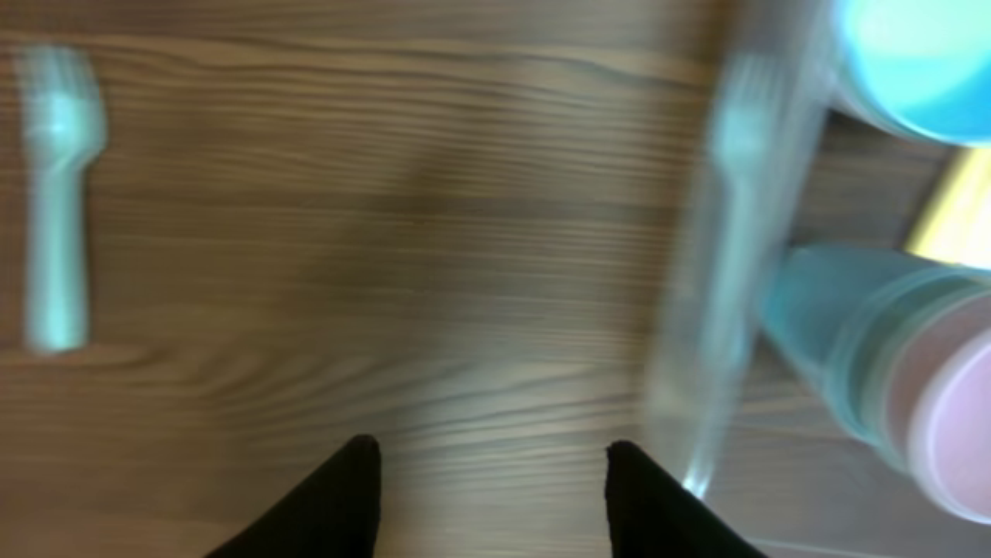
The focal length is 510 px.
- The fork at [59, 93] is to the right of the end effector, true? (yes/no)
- no
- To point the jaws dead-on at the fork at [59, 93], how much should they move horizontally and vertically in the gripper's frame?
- Move 21.0 centimeters left and 4.7 centimeters up.
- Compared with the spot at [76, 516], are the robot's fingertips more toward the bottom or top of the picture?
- The robot's fingertips are closer to the top edge than the spot at [76, 516].
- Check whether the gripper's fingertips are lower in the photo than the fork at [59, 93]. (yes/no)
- Yes.
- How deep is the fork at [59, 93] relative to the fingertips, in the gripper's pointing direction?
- Close to 18.3 centimeters.
